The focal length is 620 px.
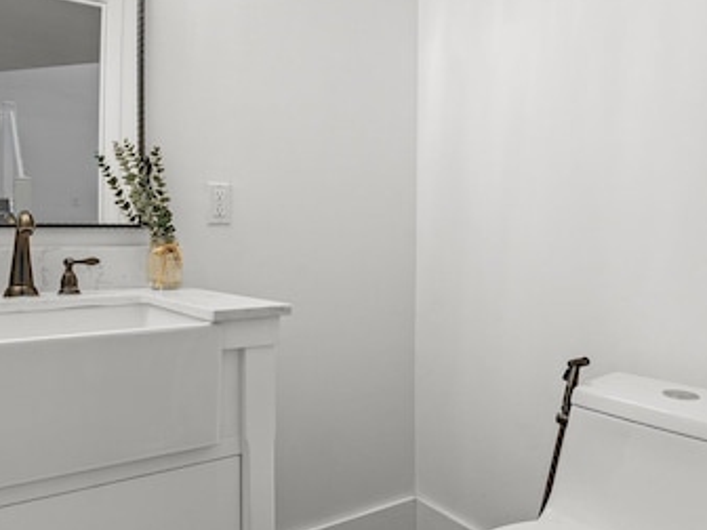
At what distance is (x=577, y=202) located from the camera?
168 centimetres

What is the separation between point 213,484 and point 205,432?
0.38ft

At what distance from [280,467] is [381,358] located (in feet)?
1.55

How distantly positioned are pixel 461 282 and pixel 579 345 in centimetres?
41

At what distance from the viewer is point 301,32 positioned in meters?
1.81

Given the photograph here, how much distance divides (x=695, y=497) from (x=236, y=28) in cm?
150

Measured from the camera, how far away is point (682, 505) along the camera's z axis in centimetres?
123

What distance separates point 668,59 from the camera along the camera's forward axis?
4.86 ft

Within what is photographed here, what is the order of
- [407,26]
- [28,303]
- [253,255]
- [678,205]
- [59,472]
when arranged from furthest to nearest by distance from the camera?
[407,26] → [253,255] → [678,205] → [28,303] → [59,472]

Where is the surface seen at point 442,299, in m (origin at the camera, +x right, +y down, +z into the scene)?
(0.28, 0.10, 2.06)

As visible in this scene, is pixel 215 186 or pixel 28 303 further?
pixel 215 186

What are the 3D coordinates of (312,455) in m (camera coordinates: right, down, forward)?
(-0.13, 0.57, 1.91)

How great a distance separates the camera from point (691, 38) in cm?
144

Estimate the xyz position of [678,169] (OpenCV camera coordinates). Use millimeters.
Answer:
(723, -223, 1477)

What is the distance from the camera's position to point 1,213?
1.35 metres

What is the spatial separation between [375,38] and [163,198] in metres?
0.93

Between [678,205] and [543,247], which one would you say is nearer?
[678,205]

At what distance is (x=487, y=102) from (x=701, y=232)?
2.32ft

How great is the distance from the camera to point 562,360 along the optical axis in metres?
1.75

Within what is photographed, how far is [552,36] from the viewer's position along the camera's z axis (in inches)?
67.4

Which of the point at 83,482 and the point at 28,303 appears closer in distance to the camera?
the point at 83,482

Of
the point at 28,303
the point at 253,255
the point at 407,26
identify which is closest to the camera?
the point at 28,303

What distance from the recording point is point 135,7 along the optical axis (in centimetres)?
149
